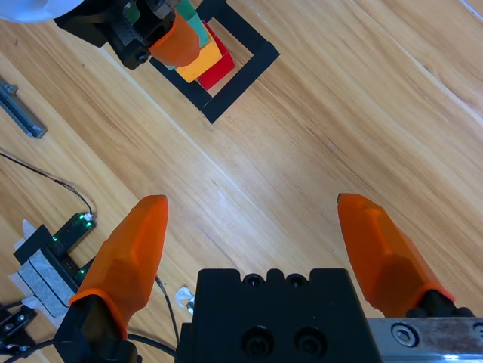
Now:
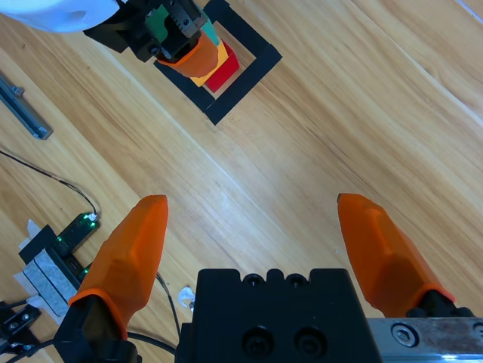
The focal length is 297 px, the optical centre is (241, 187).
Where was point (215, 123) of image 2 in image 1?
[212, 122]
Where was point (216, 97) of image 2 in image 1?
[213, 95]
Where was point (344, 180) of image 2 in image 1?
[342, 179]
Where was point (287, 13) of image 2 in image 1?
[284, 10]
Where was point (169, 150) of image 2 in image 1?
[165, 148]
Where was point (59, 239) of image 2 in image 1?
[55, 239]
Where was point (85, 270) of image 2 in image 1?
[81, 270]
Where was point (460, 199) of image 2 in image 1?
[459, 198]
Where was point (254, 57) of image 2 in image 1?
[252, 55]
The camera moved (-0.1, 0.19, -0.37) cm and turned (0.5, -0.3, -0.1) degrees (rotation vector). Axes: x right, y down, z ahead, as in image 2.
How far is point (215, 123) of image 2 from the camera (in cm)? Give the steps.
Match in image 1: (212, 122)
Lens distortion: small
Corrected for the turn = (212, 122) rotated by (-0.5, 0.3, 0.1) degrees = (214, 125)
Disparity in y = 125 - 123 = 2 px, too small to triangulate
Depth: about 32.6 cm
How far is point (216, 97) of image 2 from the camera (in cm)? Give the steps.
Match in image 1: (213, 95)
Lens distortion: small
Corrected for the turn = (213, 95) rotated by (-0.5, 0.3, 0.1) degrees = (215, 98)
Disparity in x = 215 - 216 = -1 px, too small to triangulate
Depth: about 32.5 cm
